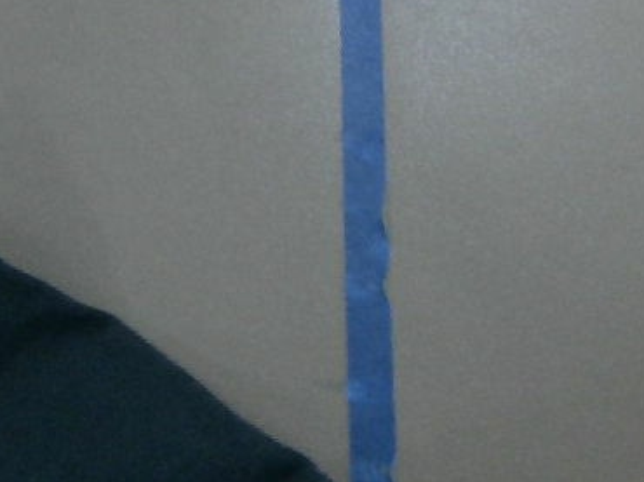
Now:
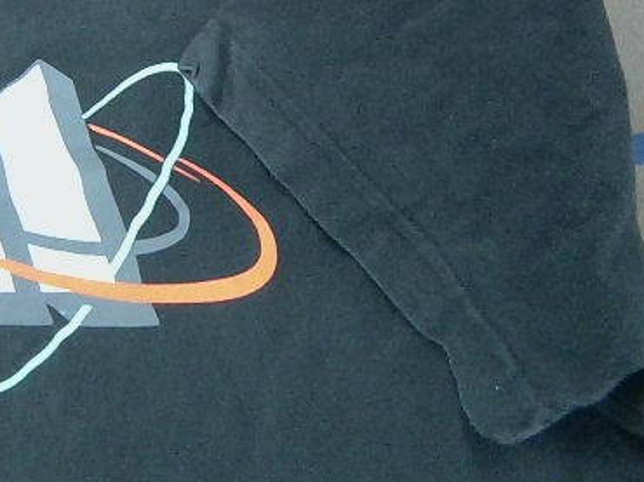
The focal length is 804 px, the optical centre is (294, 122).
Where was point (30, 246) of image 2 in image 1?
out of view
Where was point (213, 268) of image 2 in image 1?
out of view
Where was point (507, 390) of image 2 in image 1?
out of view
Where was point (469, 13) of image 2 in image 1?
out of view
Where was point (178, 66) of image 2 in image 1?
out of view
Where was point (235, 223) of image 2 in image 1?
out of view
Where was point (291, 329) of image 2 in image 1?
out of view
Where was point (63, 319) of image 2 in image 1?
out of view
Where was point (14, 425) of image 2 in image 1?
out of view
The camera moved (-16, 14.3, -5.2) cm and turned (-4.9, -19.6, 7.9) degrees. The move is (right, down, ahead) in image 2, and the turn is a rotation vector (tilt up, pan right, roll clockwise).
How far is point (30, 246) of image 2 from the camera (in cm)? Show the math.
Same point in image 1: out of view, so can't triangulate
Depth ~ 34.5 cm
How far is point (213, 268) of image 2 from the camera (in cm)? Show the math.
Same point in image 1: out of view, so can't triangulate
Depth ~ 30.7 cm
